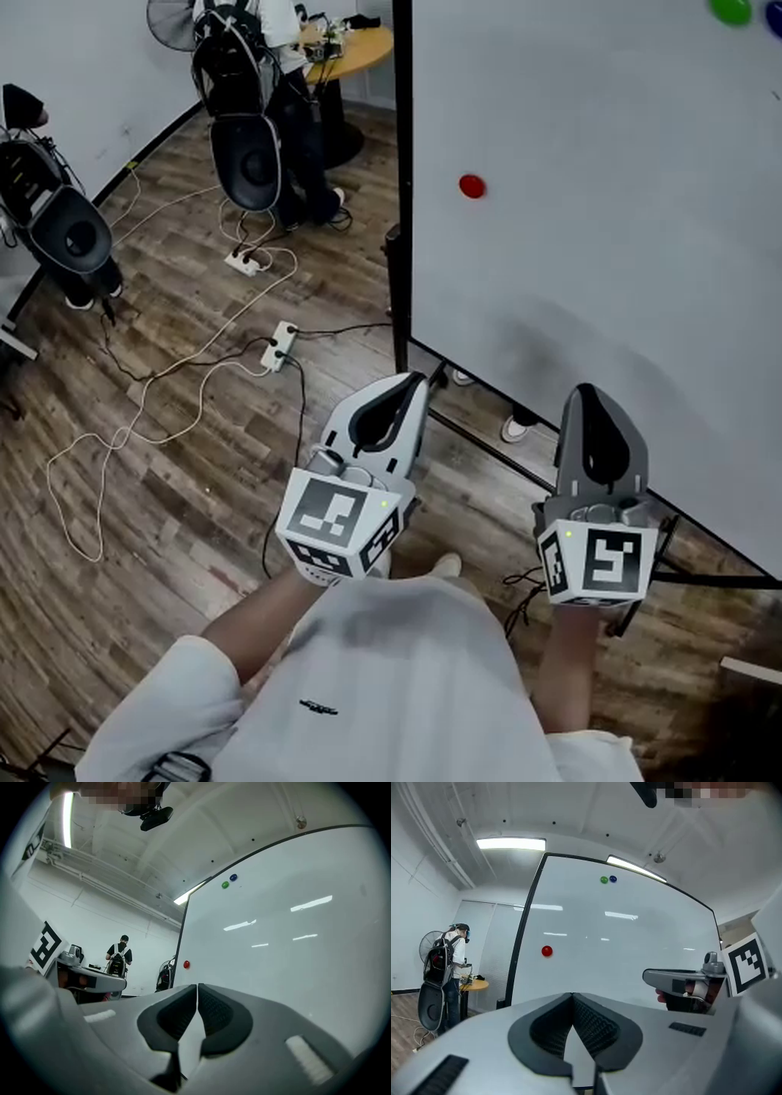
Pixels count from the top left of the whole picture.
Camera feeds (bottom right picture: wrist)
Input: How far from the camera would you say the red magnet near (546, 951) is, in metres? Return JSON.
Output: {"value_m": 0.288}
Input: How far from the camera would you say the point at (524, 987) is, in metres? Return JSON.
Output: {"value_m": 0.253}
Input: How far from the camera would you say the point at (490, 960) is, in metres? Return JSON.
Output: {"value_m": 1.562}
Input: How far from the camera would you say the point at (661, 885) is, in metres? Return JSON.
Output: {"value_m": 0.463}
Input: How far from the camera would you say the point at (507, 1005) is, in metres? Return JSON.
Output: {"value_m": 0.228}
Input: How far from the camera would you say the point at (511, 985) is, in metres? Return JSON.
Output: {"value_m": 0.246}
